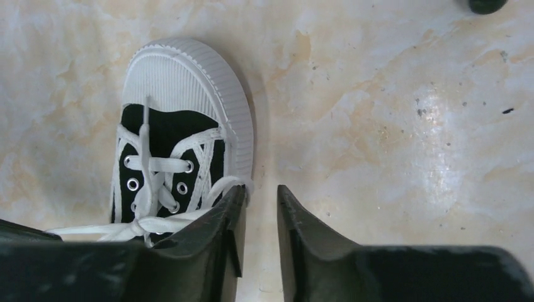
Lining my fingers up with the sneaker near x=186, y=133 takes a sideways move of 1.9 inches to the left.
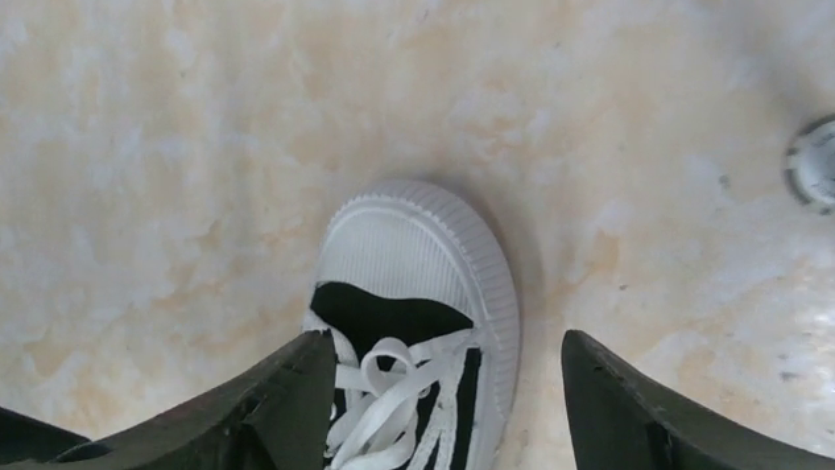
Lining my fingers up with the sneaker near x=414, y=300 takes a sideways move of 0.6 inches to the left.
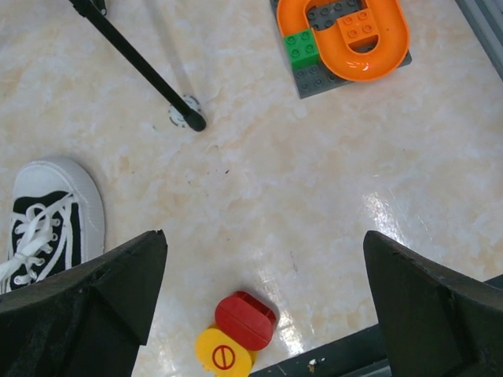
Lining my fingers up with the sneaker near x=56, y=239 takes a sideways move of 8.9 inches to the left.
